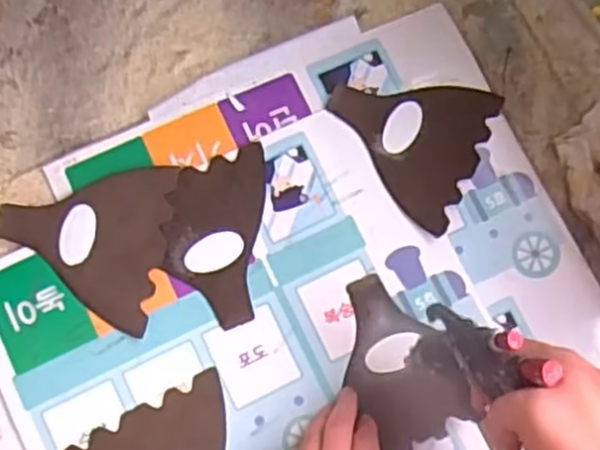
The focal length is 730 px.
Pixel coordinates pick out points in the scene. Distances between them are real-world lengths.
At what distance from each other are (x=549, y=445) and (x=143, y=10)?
485mm

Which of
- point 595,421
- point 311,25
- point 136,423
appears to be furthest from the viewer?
point 311,25

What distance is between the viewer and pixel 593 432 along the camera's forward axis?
0.386 meters

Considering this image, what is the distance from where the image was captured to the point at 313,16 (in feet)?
2.119

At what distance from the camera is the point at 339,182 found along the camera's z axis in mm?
615

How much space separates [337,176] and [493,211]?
0.135 m

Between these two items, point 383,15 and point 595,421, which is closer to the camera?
point 595,421

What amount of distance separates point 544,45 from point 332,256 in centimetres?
26.9

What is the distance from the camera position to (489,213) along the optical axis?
61.5 cm

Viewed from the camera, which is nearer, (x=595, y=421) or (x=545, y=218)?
(x=595, y=421)

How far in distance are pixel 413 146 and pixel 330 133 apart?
0.071 metres

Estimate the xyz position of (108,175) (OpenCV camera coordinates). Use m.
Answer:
(-0.161, -0.041, 0.610)

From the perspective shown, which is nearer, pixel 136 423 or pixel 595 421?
pixel 595 421

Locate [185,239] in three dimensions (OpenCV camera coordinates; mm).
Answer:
(-94, 12, 598)

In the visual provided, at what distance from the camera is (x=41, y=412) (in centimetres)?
57.6

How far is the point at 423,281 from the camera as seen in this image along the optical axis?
1.980 feet

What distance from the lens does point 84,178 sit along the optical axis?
1.996ft

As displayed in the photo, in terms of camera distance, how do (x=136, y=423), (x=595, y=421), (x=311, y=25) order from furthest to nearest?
(x=311, y=25) → (x=136, y=423) → (x=595, y=421)

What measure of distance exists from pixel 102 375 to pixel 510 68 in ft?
1.427

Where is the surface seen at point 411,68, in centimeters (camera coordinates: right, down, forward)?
(9.7, -13.6, 63.3)

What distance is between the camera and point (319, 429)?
53.4cm

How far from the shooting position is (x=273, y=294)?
598mm

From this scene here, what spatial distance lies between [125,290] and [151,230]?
2.09 inches
